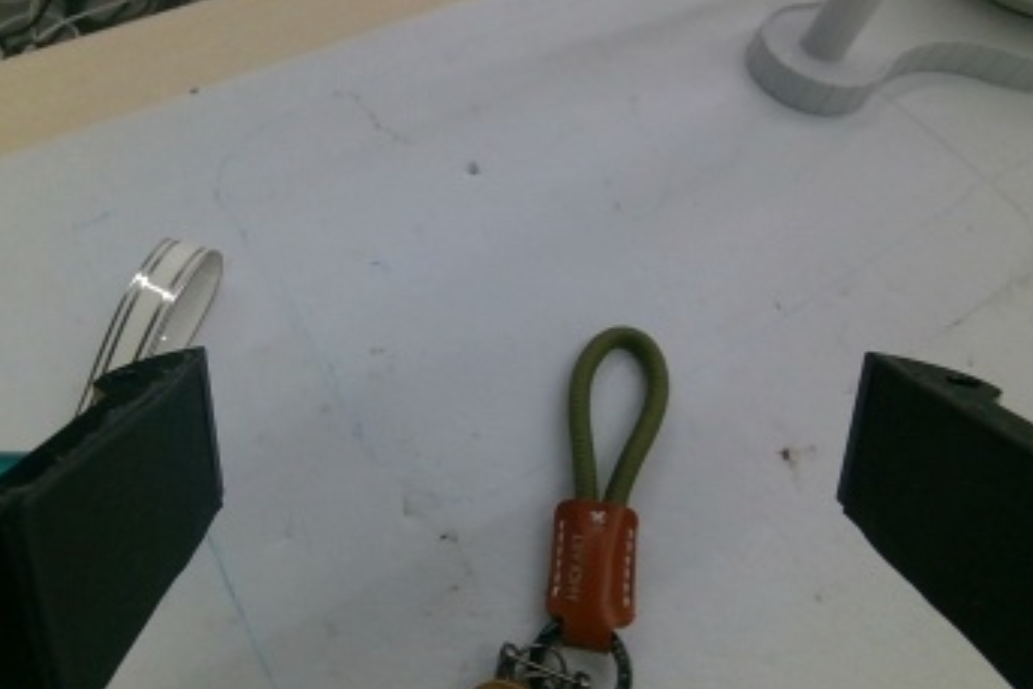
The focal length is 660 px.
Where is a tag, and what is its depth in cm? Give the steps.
Position in the image: (594, 528)
Endpoints: (588, 648), (593, 503)
Size in the image = √((593 - 588)² + (648 - 503)²) = 145 px
Physical size ≈ 3.8 cm
Depth = focal length · physical size / size in the image = 660 · 3.8 / 145 = 17.3 cm
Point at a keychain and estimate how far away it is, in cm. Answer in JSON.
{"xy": [588, 603], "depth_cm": 17.7}
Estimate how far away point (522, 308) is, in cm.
23.5
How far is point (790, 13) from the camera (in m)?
0.303
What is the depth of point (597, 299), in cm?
23.9
